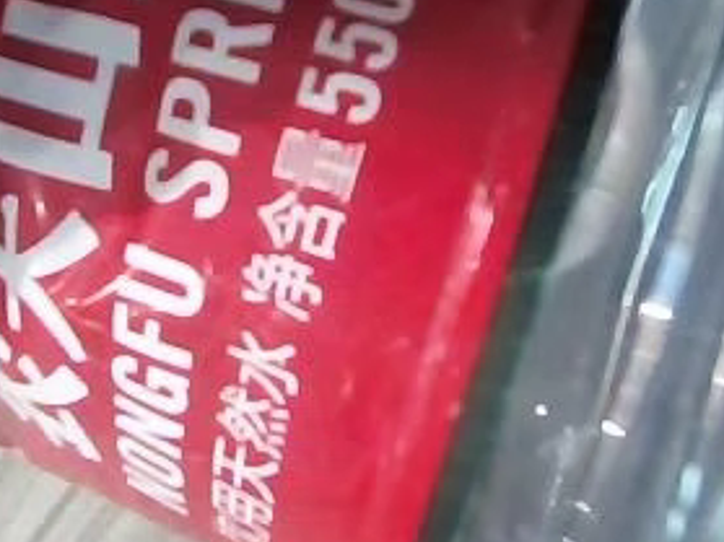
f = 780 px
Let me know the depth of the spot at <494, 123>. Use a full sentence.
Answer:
The distance from the camera to the spot at <494, 123> is 6.8 centimetres.
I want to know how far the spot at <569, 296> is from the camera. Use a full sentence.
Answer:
The camera sees the spot at <569, 296> at a depth of 7.0 centimetres.
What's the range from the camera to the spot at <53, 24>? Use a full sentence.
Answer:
The depth of the spot at <53, 24> is 6.8 centimetres.
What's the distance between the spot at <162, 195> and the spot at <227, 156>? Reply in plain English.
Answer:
Straight-line distance, the spot at <162, 195> to the spot at <227, 156>: 0.7 centimetres.
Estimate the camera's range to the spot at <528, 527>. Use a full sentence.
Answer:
From where the picture was taken, the spot at <528, 527> is about 7.7 centimetres away.
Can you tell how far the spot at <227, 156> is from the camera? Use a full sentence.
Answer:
Relative to the camera, the spot at <227, 156> sits at a depth of 6.9 centimetres.
